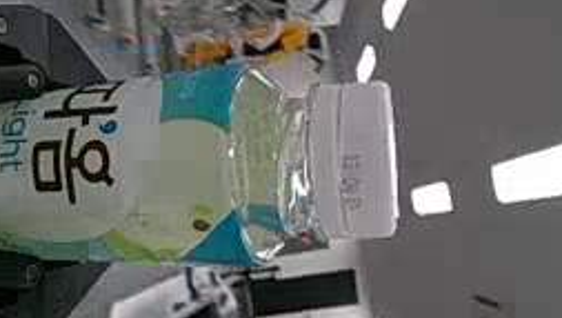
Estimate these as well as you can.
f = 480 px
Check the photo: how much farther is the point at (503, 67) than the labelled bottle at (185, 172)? about 3.25 m
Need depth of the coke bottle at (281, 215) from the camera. not in the image
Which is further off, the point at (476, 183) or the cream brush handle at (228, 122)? no cream brush handle in this image
